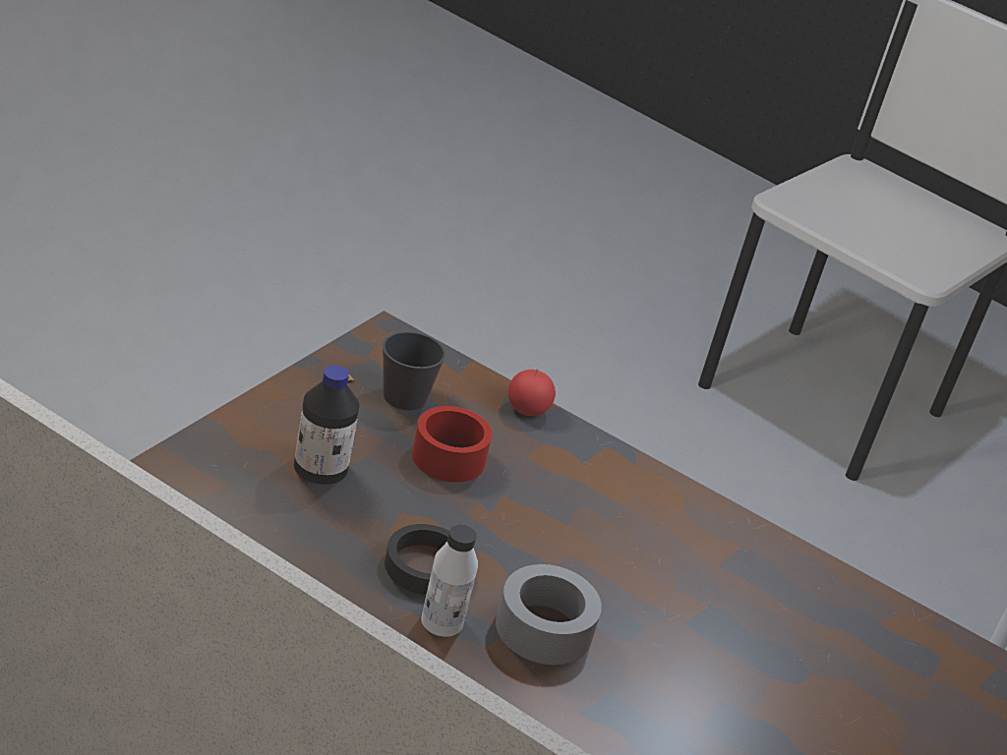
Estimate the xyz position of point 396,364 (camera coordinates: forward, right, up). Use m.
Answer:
(2.056, -0.138, 0.017)

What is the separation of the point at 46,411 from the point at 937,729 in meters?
1.04

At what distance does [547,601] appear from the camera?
183.9 centimetres

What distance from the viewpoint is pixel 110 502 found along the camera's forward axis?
1.55m

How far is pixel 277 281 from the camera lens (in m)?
3.45

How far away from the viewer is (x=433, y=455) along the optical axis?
198.3 centimetres

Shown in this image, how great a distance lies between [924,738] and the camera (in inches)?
70.34

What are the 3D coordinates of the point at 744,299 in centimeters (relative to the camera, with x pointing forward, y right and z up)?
(378.1, 57.6, 18.7)

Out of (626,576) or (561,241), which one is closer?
(626,576)

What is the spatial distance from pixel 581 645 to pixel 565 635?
0.04m

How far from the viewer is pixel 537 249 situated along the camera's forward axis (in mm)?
3784

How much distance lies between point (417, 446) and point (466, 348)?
138.0cm

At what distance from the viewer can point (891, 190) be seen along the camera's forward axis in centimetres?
334.1

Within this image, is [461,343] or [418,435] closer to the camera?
[418,435]

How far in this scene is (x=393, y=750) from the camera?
4.795 feet

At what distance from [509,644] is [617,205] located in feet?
7.90

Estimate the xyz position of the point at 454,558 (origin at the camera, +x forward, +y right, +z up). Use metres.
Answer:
(1.716, -0.053, -0.197)

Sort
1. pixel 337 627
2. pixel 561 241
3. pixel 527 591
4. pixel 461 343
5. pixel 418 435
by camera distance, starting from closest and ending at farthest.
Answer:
pixel 337 627 → pixel 527 591 → pixel 418 435 → pixel 461 343 → pixel 561 241

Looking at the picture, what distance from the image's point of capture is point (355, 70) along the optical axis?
14.467 ft

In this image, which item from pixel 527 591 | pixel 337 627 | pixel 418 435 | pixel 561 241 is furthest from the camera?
pixel 561 241

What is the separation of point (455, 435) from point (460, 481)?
0.274 ft

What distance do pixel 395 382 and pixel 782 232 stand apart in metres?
2.24

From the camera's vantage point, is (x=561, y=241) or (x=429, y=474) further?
(x=561, y=241)
